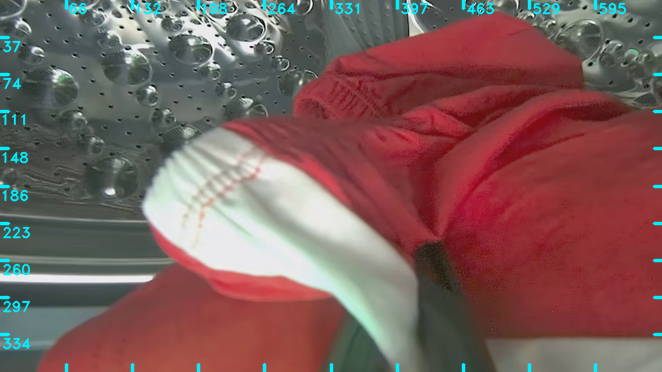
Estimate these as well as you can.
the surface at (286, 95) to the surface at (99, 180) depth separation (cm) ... 4.0
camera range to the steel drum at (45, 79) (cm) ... 24.9
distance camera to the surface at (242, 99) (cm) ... 28.2
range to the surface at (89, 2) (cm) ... 26.9
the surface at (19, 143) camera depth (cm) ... 23.4
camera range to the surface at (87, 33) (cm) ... 26.4
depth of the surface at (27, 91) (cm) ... 24.3
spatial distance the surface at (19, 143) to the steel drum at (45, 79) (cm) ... 4.0
